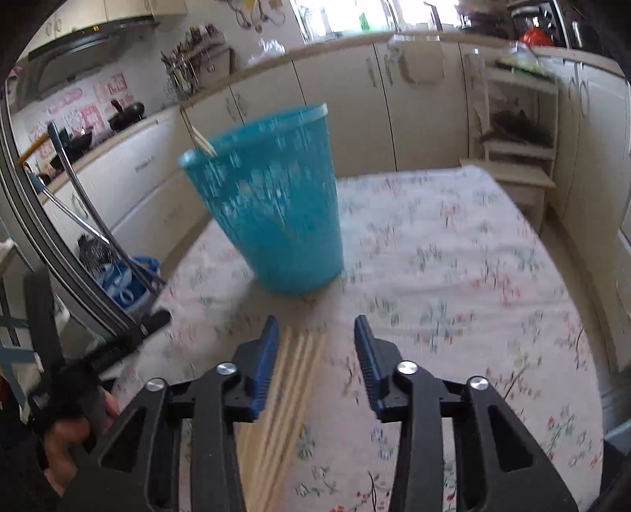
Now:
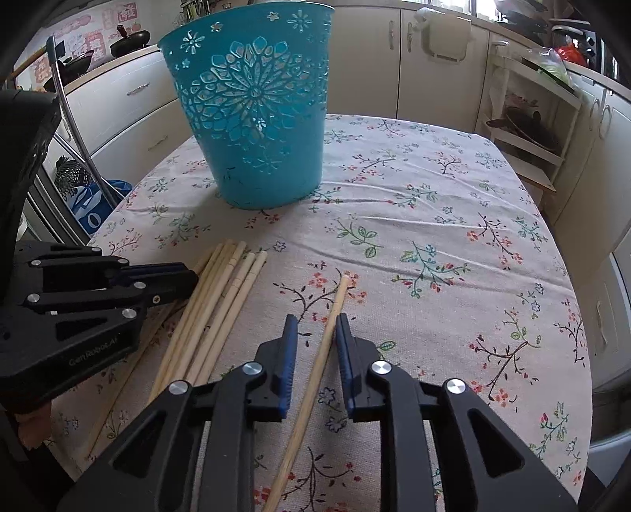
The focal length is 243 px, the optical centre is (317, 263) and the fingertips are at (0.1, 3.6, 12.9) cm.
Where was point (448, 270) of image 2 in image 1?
[458, 321]
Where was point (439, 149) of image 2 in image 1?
[439, 200]
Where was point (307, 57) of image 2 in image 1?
[315, 167]
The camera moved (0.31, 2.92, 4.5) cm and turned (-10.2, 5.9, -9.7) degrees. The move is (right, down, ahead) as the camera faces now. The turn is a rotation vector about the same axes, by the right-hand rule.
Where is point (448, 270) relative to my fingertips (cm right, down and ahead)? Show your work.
Match in image 1: (458, 321)
Lens distortion: too large to triangulate
Depth ≈ 14.8 cm
Right of the camera ≈ 8.9 cm
Down from the camera ≈ 0.5 cm
Offset = (right, down, depth) - fingertips = (8.9, 0.5, 14.8) - (0.1, 3.6, 12.9) = (8.8, -3.1, 1.9) cm
Would closing now pinch that exact spot? no
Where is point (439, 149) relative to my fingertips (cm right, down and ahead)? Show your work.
Match in image 1: (439, 200)
Lens distortion: too large to triangulate
Depth ≈ 25.2 cm
Right of the camera ≈ 15.3 cm
Down from the camera ≈ -14.3 cm
Offset = (right, down, depth) - fingertips = (15.3, -14.3, 25.2) - (0.1, 3.6, 12.9) = (15.2, -17.9, 12.3) cm
Would closing now pinch that exact spot? no
